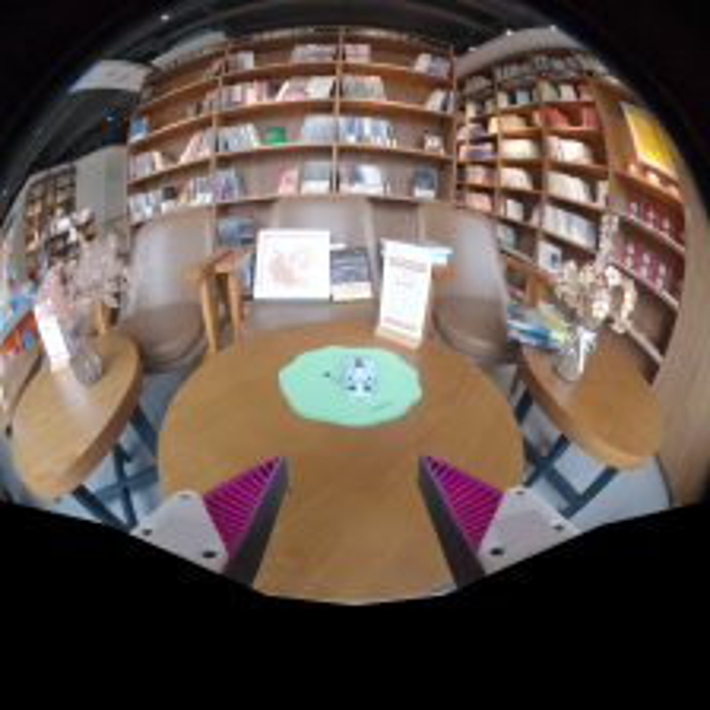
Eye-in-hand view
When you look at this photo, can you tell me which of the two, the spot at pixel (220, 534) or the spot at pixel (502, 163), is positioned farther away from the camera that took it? the spot at pixel (502, 163)
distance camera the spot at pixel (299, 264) approx. 104.1 cm
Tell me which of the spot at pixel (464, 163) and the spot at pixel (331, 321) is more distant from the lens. the spot at pixel (464, 163)
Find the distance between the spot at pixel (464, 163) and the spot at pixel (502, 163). approx. 82.1 cm
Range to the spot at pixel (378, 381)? approx. 50.0 cm
